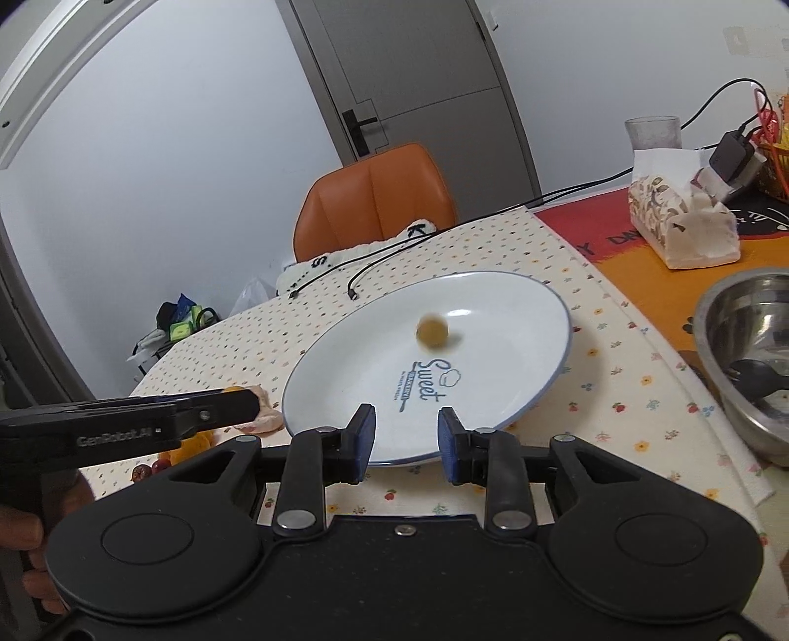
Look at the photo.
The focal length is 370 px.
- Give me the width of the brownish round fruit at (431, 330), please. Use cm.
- 2.6 cm
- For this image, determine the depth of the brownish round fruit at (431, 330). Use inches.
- 11.4 in
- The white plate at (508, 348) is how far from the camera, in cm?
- 25.6 cm
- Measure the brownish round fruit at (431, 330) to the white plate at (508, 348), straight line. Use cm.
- 6.4 cm
